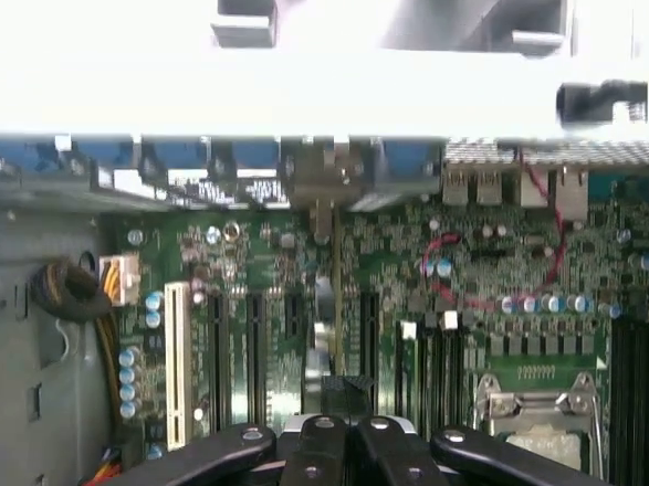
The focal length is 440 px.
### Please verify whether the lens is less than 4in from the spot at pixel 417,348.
nope

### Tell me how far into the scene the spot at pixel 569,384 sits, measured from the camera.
24.3cm

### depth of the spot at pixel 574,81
9.0cm

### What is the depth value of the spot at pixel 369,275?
23.9cm

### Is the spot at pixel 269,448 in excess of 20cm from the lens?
nope

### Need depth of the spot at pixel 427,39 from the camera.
25.7cm

